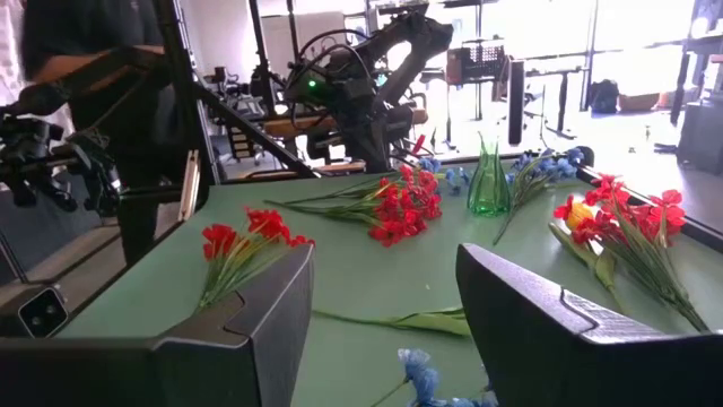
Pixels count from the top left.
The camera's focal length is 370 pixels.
Q1. I'd like the distance from the camera to the spot at pixel column 595, row 296.
A1. roughly 13.8 in

Q2. How far is the spot at pixel column 687, row 122 from where the picture was taken?
A2. roughly 115.8 in

Q3. depth of the spot at pixel column 411, row 146
A3. roughly 30.2 in

Q4. how far is it the spot at pixel column 273, row 365 to the spot at pixel column 369, row 178
A4. roughly 27.2 in

Q5. Tell me the distance from the viewpoint to the spot at pixel column 369, row 178.
A5. roughly 29.6 in

Q6. How far off is the spot at pixel column 714, row 101 from whoever took this picture?
A6. roughly 107.3 in

Q7. Report the depth value at the spot at pixel column 440, row 271.
A7. roughly 16.5 in

Q8. How far away does the spot at pixel column 273, row 365 sit from the point where this was shot?
A8. roughly 2.6 in

